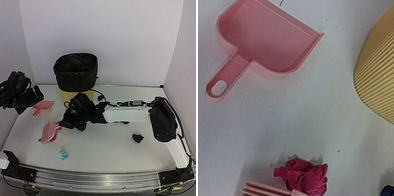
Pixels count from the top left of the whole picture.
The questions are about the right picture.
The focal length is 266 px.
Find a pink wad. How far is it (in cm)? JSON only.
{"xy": [301, 176], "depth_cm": 32.6}
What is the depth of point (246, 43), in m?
0.374
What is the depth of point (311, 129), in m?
0.377
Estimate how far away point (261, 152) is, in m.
0.339
